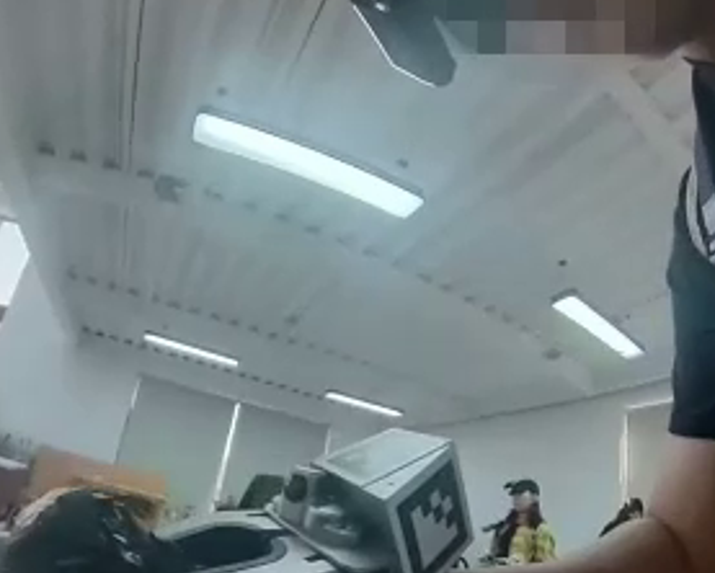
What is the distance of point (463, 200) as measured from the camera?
2.578m

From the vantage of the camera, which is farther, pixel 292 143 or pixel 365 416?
pixel 365 416

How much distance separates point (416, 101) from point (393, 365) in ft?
11.571

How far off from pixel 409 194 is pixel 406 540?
6.650 ft

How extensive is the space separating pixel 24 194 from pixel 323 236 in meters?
2.141

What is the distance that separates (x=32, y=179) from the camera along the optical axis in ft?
6.653

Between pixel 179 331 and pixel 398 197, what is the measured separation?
3112mm

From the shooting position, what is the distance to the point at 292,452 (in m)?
5.093

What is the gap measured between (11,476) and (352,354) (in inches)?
155.77

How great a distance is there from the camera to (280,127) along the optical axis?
214.0 centimetres

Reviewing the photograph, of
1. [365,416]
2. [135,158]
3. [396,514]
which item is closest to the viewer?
[396,514]

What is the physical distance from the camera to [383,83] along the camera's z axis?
194.3 centimetres

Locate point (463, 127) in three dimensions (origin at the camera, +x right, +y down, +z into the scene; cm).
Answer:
(55.7, -79.5, 214.3)

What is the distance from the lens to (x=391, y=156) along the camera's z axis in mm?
2317

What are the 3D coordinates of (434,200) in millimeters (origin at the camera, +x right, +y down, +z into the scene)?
(472, -519, 2589)

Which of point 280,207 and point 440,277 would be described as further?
point 440,277

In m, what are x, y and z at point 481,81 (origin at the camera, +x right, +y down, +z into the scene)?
(0.608, -0.933, 1.914)

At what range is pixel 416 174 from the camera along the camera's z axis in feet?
7.946

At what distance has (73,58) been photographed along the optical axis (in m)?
1.593

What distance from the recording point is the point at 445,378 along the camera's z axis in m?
5.171

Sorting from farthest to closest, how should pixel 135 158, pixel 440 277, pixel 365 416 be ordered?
pixel 365 416 > pixel 440 277 > pixel 135 158

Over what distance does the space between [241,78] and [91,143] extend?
3.463 ft

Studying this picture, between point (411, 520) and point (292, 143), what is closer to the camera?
point (411, 520)
